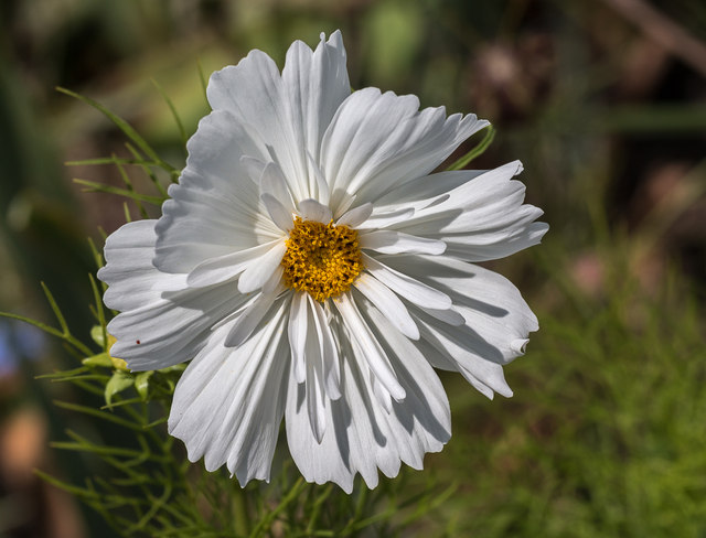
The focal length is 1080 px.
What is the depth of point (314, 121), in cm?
18.2
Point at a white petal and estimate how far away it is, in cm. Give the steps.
Position in the image: (370, 419)
Edges: (299, 467), (436, 377)
Size in the image = √((436 - 299)² + (467 - 377)²) = 164 px
Real size ≈ 2.9 cm
Distance from the camera = focal length · real size / size in the image = 1080 · 2.9 / 164 = 19.1 cm
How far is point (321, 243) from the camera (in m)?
0.187
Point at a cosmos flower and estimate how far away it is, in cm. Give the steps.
Position in the image: (320, 273)
Edges: (257, 475), (380, 92)
Size in the image = √((380 - 257)² + (475 - 92)²) = 402 px
Real size ≈ 6.9 cm
Distance from the camera = focal length · real size / size in the image = 1080 · 6.9 / 402 = 18.5 cm
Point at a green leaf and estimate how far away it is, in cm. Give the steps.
Position in the image: (120, 126)
Edges: (57, 87), (173, 169)
Size in the image = √((173 - 57)² + (169 - 87)²) = 142 px
Real size ≈ 2.7 cm
Distance from the camera = focal length · real size / size in the image = 1080 · 2.7 / 142 = 20.5 cm
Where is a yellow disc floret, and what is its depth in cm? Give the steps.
Position in the image: (321, 258)
Edges: (289, 237), (354, 280)
Size in the image = √((354 - 289)² + (280 - 237)²) = 78 px
Real size ≈ 1.4 cm
Distance from the camera = focal length · real size / size in the image = 1080 · 1.4 / 78 = 19.4 cm
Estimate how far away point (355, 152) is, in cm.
18.1
